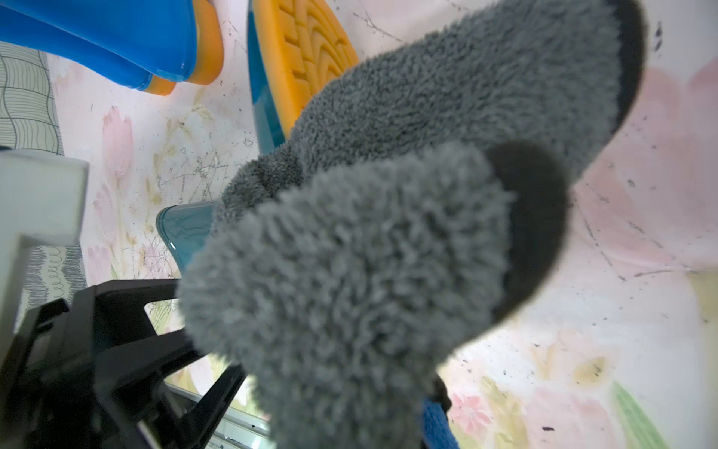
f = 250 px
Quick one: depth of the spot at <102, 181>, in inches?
18.1 inches

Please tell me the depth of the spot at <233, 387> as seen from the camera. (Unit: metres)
0.141 metres

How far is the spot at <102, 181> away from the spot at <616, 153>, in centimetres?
69.2 centimetres

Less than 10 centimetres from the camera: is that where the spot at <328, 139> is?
yes

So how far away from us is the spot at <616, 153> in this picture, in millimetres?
144 millimetres

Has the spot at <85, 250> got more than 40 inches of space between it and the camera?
no

